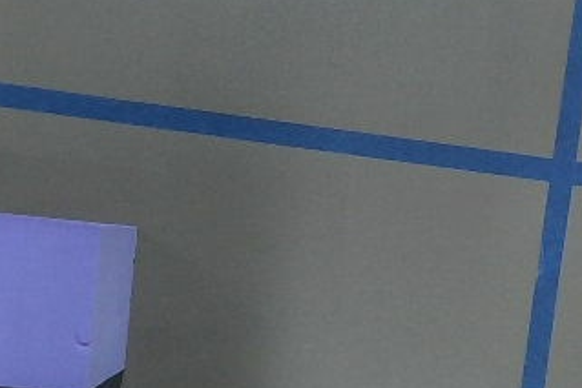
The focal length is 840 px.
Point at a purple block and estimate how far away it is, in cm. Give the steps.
Pixel: (24, 292)
Edges: (16, 387), (33, 217)
Span in pixels = √((33 - 16)² + (387 - 217)²) = 171 px
Real span ≈ 6.0 cm
Depth = focal length · real span / span in pixels = 840 · 6.0 / 171 = 29.5 cm
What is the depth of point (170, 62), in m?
0.355
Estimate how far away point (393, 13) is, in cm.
35.7
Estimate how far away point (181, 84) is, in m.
0.355
